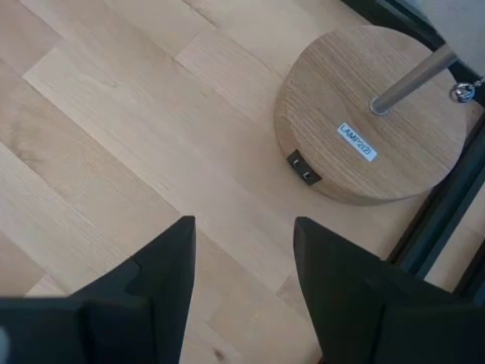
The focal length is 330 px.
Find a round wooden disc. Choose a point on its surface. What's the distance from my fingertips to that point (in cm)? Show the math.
Where the fingertips would meet: at (250, 237), depth ~ 10.9 cm
Round wooden disc: at (355, 61), depth ~ 24.6 cm
Ahead = object depth - fingertip depth = 24.6 - 10.9 = 13.7 cm
Right of the fingertips ~ 9.2 cm
Down from the fingertips ~ -10.9 cm
Straight-line distance = sqrt(ahead**2 + right**2 + down**2) = sqrt(13.7**2 + 9.2**2 + (-10.9)**2) = 19.8 cm
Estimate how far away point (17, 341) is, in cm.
3.5
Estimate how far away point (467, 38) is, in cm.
8.8
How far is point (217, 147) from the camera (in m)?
0.261
